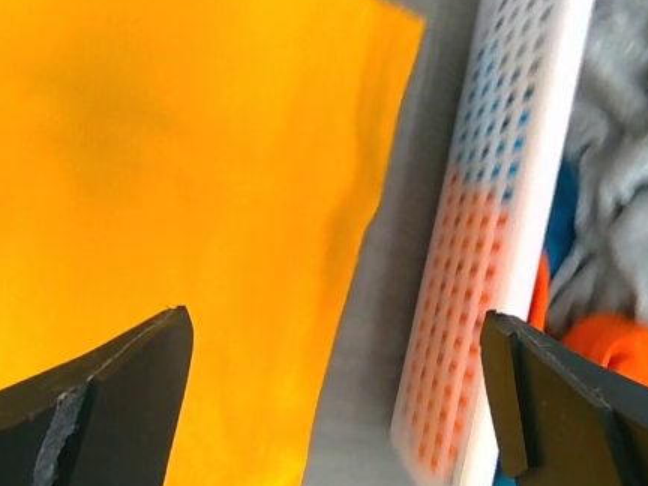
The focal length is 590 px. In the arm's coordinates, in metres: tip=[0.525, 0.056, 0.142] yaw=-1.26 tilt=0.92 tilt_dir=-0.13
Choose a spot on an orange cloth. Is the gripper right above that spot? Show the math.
Orange cloth: pixel (641, 353)
Spot straight below the gripper: (206, 278)
Error right in the picture ≈ 0.139 m
Error up in the picture ≈ -0.025 m
Picture right, in the arm's axes = (cos(yaw), sin(yaw)) = (cos(-1.26), sin(-1.26)) = (0.306, -0.952)
Picture up, in the arm's axes = (-sin(yaw), cos(yaw)) = (0.952, 0.306)
Move = error right · picture right + error up · picture up = 0.139 · (0.306, -0.952) + (-0.025) · (0.952, 0.306) = (0.019, -0.140) m
Goal = tip + move = (0.525, 0.056) + (0.019, -0.140) = (0.544, -0.084) m
Length of the move = √(0.019² + (-0.140)²) = 0.141 m
Lined up (within 0.02 m)? 0.141 ≥ 0.02, so no
